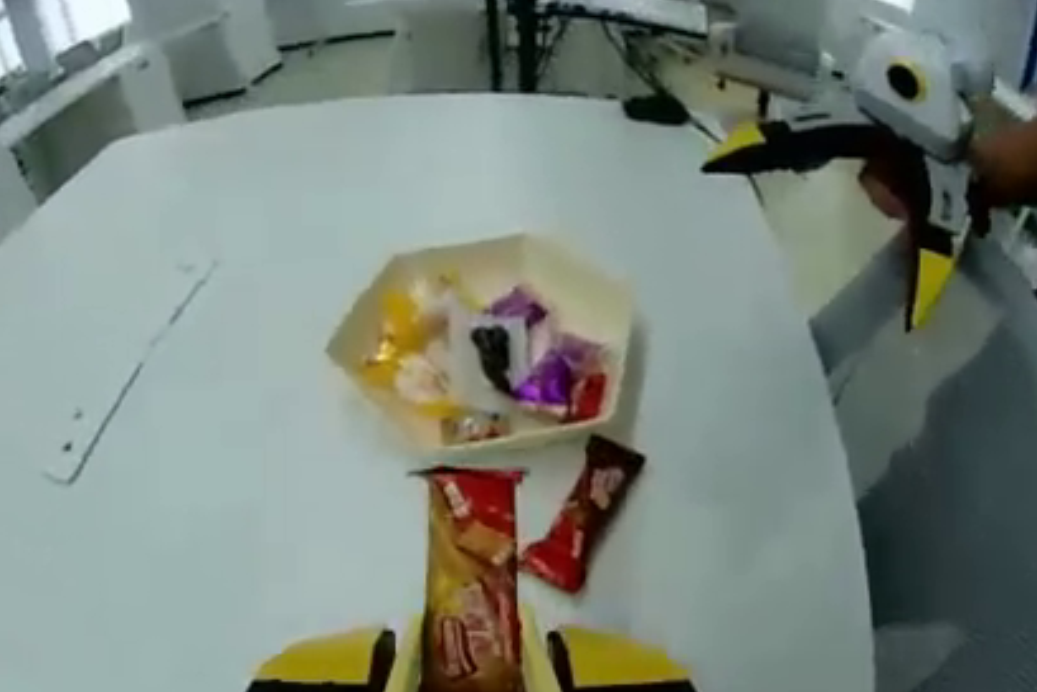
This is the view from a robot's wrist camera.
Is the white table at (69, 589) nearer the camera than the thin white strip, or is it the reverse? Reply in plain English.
Comparing the white table with the thin white strip, the nearer to the camera is the white table.
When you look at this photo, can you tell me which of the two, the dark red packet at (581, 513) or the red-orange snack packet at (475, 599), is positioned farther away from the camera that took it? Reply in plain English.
Of the dark red packet at (581, 513) and the red-orange snack packet at (475, 599), the one with the larger depth is the dark red packet.
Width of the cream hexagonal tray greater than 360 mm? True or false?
false
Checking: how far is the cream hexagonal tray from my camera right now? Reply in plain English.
The cream hexagonal tray appears at a camera distance of 391 mm.
